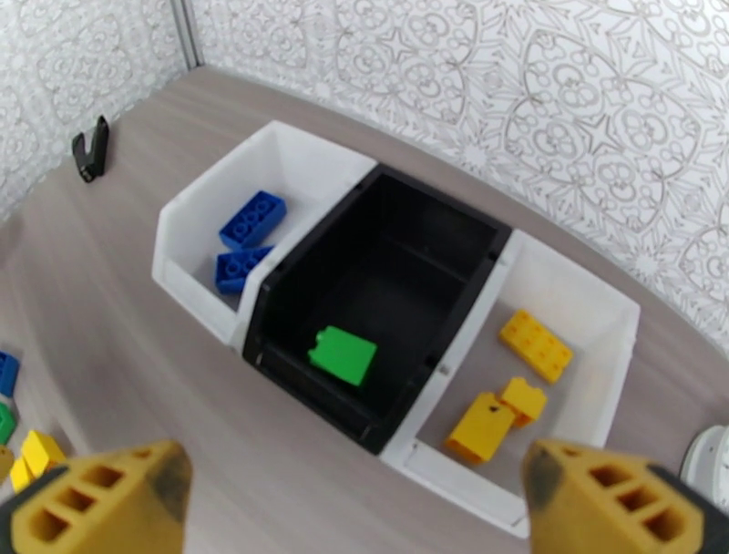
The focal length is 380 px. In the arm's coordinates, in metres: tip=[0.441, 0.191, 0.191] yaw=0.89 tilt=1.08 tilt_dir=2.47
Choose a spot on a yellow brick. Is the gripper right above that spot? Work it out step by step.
Yellow brick: pixel (528, 401)
Spot straight below the gripper: (368, 492)
Gap right in the image ≈ 0.113 m
Gap up in the image ≈ 0.053 m
Image right, in the arm's axes = (cos(yaw), sin(yaw)) = (cos(0.89), sin(0.89)) = (0.629, 0.777)
Image up, in the arm's axes = (-sin(yaw), cos(yaw)) = (-0.777, 0.629)
Move = gap right × image right + gap up × image up = 0.113 × (0.629, 0.777) + 0.053 × (-0.777, 0.629) = (0.030, 0.121) m
Goal = tip + move = (0.441, 0.191) + (0.030, 0.121) = (0.471, 0.312) m
Length of the move = √(0.030² + 0.121²) = 0.125 m
Lined up (within 0.02 m)? 0.125 ≥ 0.02, so no
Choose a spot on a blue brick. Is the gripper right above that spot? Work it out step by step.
Blue brick: pixel (264, 210)
Spot straight below the gripper: (368, 492)
Gap right in the image ≈ -0.096 m
Gap up in the image ≈ 0.239 m
Image right, in the arm's axes = (cos(yaw), sin(yaw)) = (cos(0.89), sin(0.89)) = (0.629, 0.777)
Image up, in the arm's axes = (-sin(yaw), cos(yaw)) = (-0.777, 0.629)
Move = gap right × image right + gap up × image up = -0.096 × (0.629, 0.777) + 0.239 × (-0.777, 0.629) = (-0.246, 0.076) m
Goal = tip + move = (0.441, 0.191) + (-0.246, 0.076) = (0.195, 0.267) m
Length of the move = √((-0.246)² + 0.076²) = 0.257 m
Lined up (within 0.02 m)? 0.257 ≥ 0.02, so no
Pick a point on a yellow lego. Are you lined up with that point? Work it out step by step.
Yellow lego: pixel (525, 335)
Spot straight below the gripper: (368, 492)
Gap right in the image ≈ 0.129 m
Gap up in the image ≈ 0.114 m
Image right, in the arm's axes = (cos(yaw), sin(yaw)) = (cos(0.89), sin(0.89)) = (0.629, 0.777)
Image up, in the arm's axes = (-sin(yaw), cos(yaw)) = (-0.777, 0.629)
Move = gap right × image right + gap up × image up = 0.129 × (0.629, 0.777) + 0.114 × (-0.777, 0.629) = (-0.007, 0.172) m
Goal = tip + move = (0.441, 0.191) + (-0.007, 0.172) = (0.434, 0.363) m
Length of the move = √((-0.007)² + 0.172²) = 0.172 m
Lined up (within 0.02 m)? 0.172 ≥ 0.02, so no
